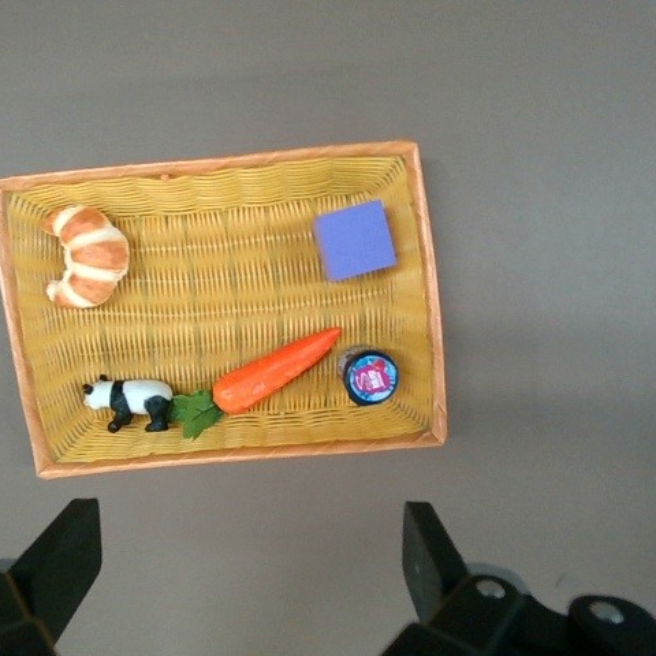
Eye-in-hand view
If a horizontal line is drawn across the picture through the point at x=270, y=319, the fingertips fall below it.
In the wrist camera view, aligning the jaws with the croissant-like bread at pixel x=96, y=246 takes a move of 166 millimetres left and 114 millimetres up.
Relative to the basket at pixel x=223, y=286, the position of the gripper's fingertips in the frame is lower.
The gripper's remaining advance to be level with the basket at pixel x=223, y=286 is 388 millimetres.
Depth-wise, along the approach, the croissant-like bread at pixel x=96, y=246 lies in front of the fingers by 341 millimetres.
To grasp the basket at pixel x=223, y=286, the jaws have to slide left.
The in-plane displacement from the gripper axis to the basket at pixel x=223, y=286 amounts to 53 millimetres left and 77 millimetres up.
